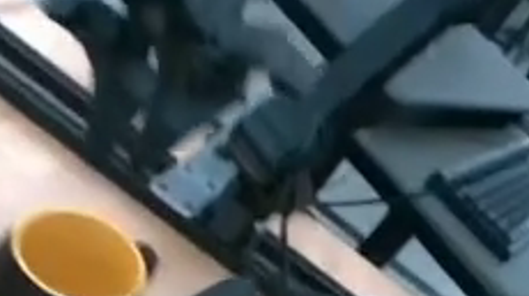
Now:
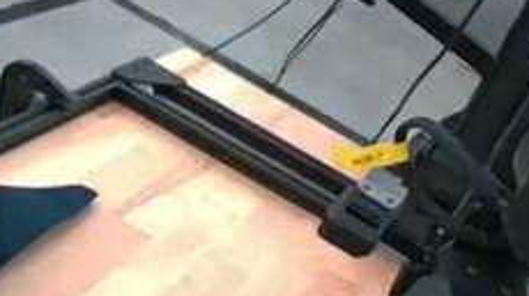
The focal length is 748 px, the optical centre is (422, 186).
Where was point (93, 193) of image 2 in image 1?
out of view
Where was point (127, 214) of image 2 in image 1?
out of view
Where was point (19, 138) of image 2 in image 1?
out of view
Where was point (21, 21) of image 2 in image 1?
out of view
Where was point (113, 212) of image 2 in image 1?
out of view
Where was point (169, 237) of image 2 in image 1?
out of view
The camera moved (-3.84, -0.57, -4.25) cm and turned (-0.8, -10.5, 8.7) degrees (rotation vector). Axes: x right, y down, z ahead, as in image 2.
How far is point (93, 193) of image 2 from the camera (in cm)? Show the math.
Same point in image 1: out of view, so can't triangulate
Estimated depth ≈ 67.5 cm
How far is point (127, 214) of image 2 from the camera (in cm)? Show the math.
Same point in image 1: out of view, so can't triangulate
Estimated depth ≈ 69.3 cm
